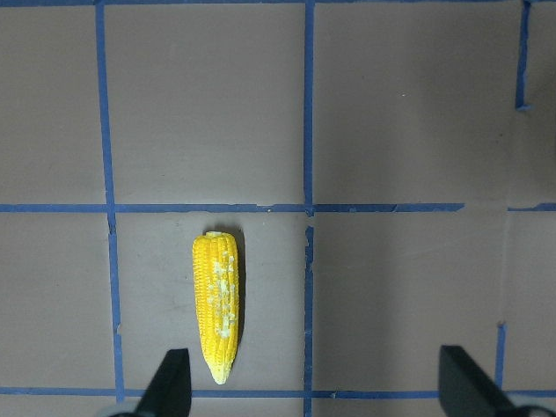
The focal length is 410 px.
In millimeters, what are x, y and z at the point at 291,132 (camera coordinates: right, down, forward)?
(16, -89, 478)

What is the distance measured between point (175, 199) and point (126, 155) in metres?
0.08

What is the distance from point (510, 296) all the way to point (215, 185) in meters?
0.39

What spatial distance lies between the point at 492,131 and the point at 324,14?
236 millimetres

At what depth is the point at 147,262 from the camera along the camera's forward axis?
1.644 ft

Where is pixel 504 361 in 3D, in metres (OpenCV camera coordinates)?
(0.284, 0.192, 0.508)

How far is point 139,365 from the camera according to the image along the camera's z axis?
20.39 inches

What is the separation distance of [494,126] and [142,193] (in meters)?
0.42

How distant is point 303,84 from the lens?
471 mm

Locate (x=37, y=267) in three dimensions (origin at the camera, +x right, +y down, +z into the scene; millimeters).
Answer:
(-297, 72, 504)

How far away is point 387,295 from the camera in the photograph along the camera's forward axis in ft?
1.64

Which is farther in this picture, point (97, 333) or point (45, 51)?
point (97, 333)

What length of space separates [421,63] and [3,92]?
0.49 meters

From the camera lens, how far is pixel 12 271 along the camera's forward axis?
19.88 inches

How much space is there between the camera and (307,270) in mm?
499

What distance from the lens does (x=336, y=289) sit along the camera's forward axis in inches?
19.71

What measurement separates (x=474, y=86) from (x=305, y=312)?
33.3 centimetres

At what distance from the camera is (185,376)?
0.14 metres

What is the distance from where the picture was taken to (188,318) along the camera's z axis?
1.672 ft

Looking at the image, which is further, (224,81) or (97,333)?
(97,333)
